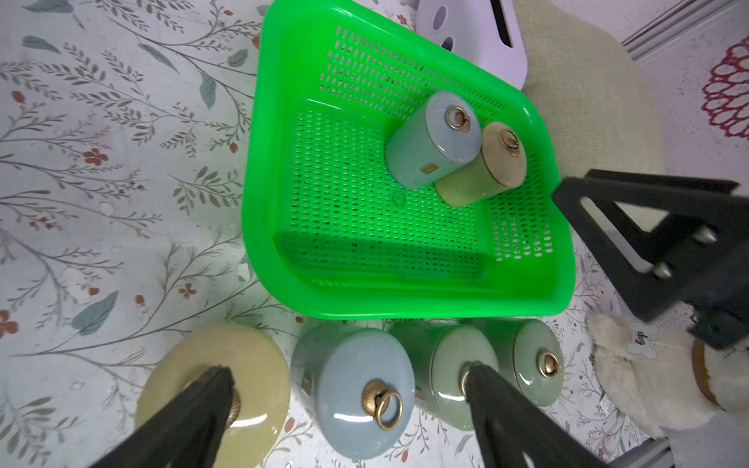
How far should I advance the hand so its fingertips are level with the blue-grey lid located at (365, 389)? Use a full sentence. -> The fingertips would draw level with the blue-grey lid located at (365, 389) after a forward move of 5.0 cm.
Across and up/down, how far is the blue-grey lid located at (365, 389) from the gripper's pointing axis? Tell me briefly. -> It's 0.6 cm to the right and 8.0 cm down.
